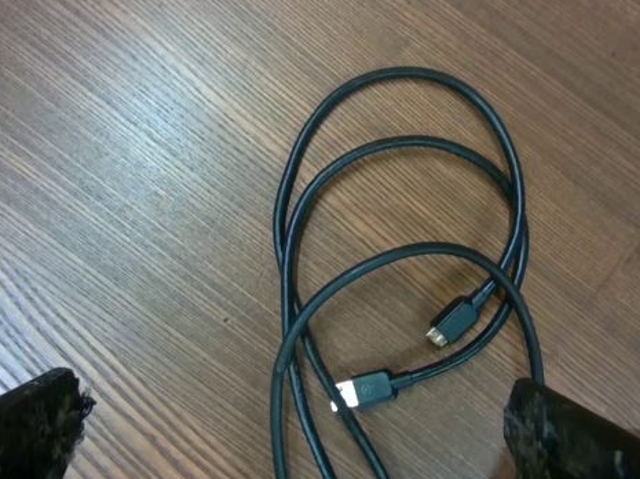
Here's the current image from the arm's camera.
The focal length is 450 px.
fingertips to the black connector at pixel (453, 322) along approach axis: 4.2 inches
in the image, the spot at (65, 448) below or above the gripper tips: below
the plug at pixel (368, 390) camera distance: 8.3 inches
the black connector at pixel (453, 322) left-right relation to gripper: right
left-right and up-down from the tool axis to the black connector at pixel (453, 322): right 3.0 inches / down 2.4 inches
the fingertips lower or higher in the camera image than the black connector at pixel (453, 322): lower
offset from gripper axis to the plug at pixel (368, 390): right 1.3 inches / down 3.4 inches
